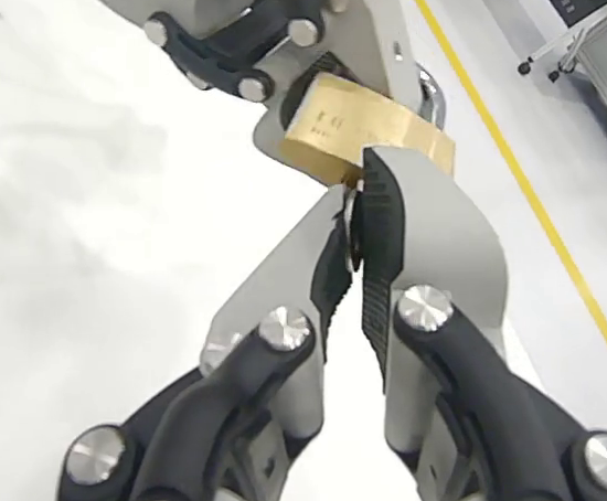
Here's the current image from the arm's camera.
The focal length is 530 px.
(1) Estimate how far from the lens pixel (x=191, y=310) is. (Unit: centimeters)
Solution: 30.7 centimeters
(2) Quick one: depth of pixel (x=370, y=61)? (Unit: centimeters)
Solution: 13.5 centimeters
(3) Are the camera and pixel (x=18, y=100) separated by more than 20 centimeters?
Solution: yes
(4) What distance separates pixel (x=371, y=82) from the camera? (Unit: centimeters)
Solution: 13.9 centimeters
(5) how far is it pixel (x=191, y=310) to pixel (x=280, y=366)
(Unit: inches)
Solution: 9.2 inches
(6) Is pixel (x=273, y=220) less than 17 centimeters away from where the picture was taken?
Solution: no
